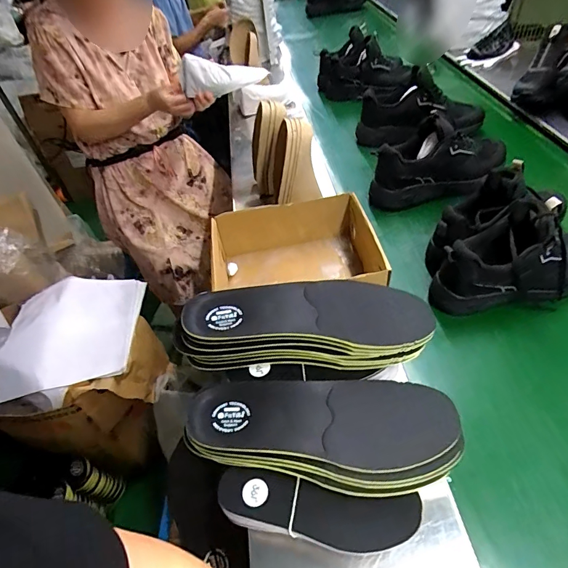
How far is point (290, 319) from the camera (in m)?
0.440
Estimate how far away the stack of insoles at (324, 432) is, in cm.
42.6
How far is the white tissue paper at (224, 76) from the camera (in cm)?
97.2
